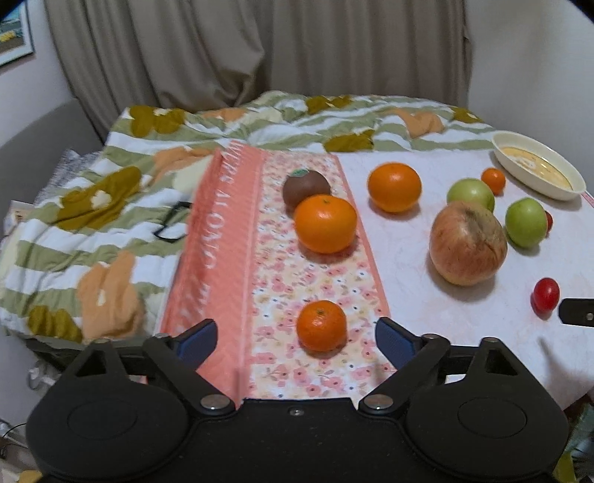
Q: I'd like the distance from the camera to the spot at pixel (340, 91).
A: 129.9 centimetres
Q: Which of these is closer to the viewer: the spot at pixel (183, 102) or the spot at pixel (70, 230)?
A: the spot at pixel (70, 230)
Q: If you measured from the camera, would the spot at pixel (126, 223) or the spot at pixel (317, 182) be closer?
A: the spot at pixel (317, 182)
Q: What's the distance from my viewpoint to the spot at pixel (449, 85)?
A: 118.6 centimetres
